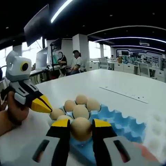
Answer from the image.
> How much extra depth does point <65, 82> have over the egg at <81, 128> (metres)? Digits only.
0.47
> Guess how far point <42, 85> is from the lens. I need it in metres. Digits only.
0.55
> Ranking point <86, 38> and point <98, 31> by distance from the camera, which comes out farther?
point <86, 38>
